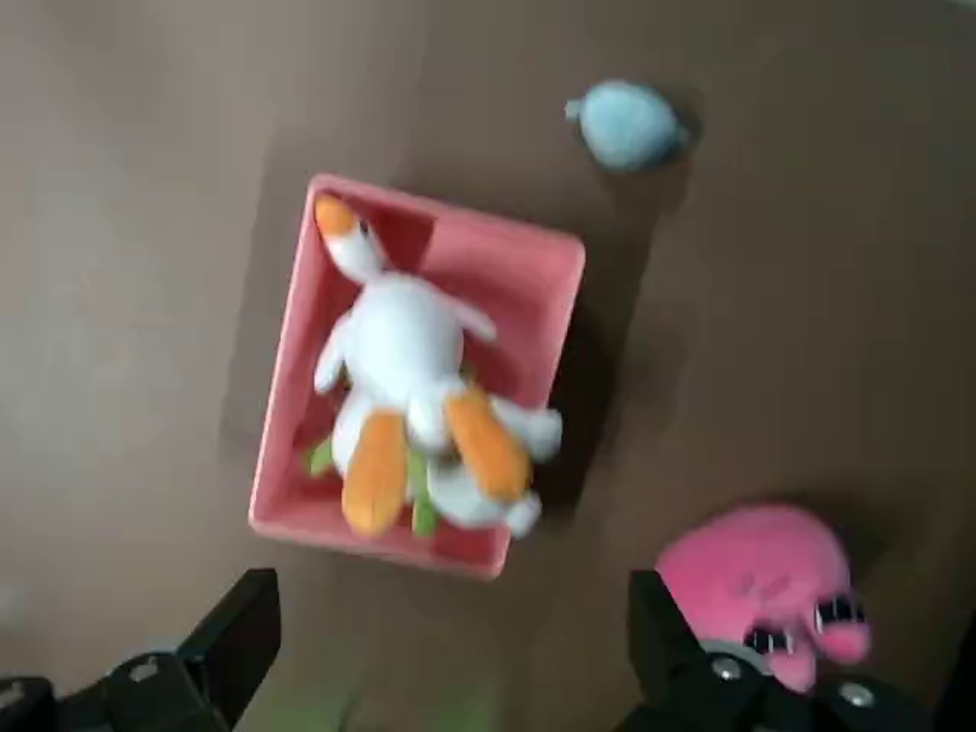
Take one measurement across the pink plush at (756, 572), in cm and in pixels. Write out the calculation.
True size: about 18.1 cm
Opposite edges: (725, 514), (815, 679)
Size in the image = sqrt((815 - 725)^2 + (679 - 514)^2) = 188 px
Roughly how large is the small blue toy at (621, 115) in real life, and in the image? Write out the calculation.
True size: about 8.7 cm
Opposite edges: (600, 84), (654, 162)
Size in the image = sqrt((654 - 600)^2 + (162 - 84)^2) = 95 px
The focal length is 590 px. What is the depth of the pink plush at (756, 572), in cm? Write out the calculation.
Distance from the camera = focal length * true size / size in the image = 590 * 18.1 / 188 = 56.8 cm
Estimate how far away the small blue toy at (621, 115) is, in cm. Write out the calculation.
Distance from the camera = focal length * true size / size in the image = 590 * 8.7 / 95 = 54.0 cm
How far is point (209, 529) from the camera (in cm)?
64.4
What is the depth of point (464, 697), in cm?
69.7
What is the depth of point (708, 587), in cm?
58.9
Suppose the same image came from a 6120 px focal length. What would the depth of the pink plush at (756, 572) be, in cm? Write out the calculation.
Distance from the camera = focal length * true size / size in the image = 6120 * 18.1 / 188 = 589.2 cm
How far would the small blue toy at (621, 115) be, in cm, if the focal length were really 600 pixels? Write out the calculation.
Distance from the camera = focal length * true size / size in the image = 600 * 8.7 / 95 = 54.9 cm
